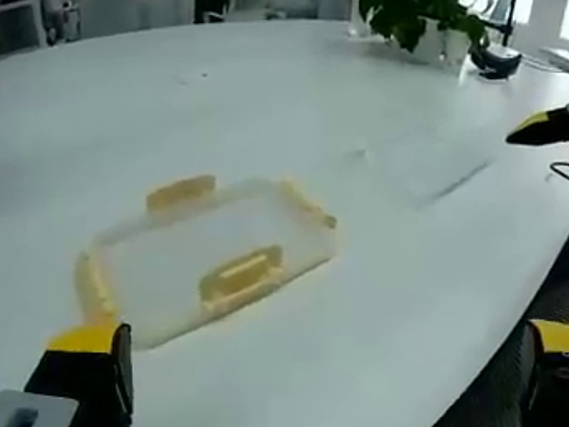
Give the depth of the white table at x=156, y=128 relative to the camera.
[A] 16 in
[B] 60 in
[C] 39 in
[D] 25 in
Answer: A
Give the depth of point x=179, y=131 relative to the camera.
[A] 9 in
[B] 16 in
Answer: B
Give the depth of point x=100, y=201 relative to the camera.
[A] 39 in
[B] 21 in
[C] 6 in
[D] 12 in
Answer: D
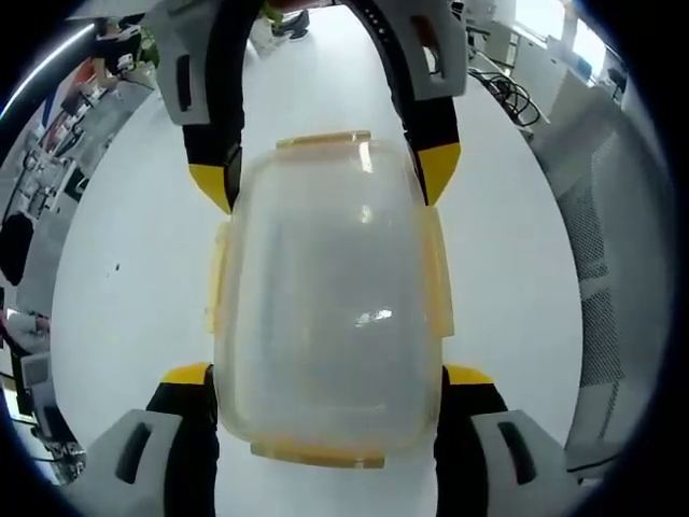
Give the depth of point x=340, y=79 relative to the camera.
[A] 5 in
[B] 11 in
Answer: B
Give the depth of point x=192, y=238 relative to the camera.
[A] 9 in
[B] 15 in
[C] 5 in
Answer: A
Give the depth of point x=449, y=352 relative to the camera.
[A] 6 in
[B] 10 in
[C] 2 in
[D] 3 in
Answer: A
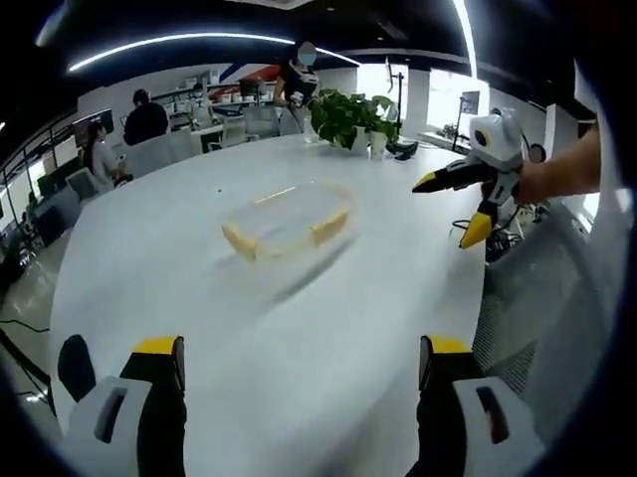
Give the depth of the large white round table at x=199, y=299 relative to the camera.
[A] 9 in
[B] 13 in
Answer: A
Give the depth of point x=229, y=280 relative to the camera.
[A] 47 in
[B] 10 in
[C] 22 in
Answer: B
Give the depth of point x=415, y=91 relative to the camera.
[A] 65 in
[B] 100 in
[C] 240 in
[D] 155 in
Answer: D
